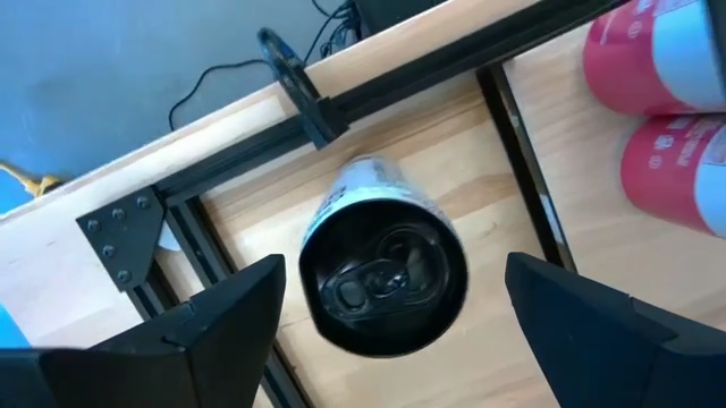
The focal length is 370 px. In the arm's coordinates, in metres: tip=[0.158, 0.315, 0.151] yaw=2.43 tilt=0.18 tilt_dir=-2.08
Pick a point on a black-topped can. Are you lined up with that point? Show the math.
Black-topped can: at (383, 273)
Going straight down, the gripper lands at: (399, 271)
Gap right in the image ~ -0.004 m
Gap up in the image ~ -0.001 m
Image right, in the arm's axes = (cos(yaw), sin(yaw)) = (cos(2.43), sin(2.43)) = (-0.757, 0.653)
Image up, in the arm's axes = (-sin(yaw), cos(yaw)) = (-0.653, -0.757)
Move = gap right * image right + gap up * image up = -0.004 * (-0.757, 0.653) + (-0.001) * (-0.653, -0.757) = (0.004, -0.002) m
Goal = tip + move = (0.158, 0.315) + (0.004, -0.002) = (0.162, 0.313) m
Length of the move = sqrt(0.004**2 + (-0.002)**2) = 0.004 m
Lined up (within 0.02 m)? 0.004 < 0.02, so yes
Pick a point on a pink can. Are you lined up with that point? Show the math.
Pink can: at (651, 54)
Going straight down, the gripper lands at: (399, 271)
Gap right in the image ~ 0.111 m
Gap up in the image ~ 0.075 m
Image right, in the arm's axes = (cos(yaw), sin(yaw)) = (cos(2.43), sin(2.43)) = (-0.757, 0.653)
Image up, in the arm's axes = (-sin(yaw), cos(yaw)) = (-0.653, -0.757)
Move = gap right * image right + gap up * image up = 0.111 * (-0.757, 0.653) + 0.075 * (-0.653, -0.757) = (-0.133, 0.016) m
Goal = tip + move = (0.158, 0.315) + (-0.133, 0.016) = (0.025, 0.331) m
Length of the move = sqrt((-0.133)**2 + 0.016**2) = 0.134 m
Lined up (within 0.02 m)? 0.134 >= 0.02, so no
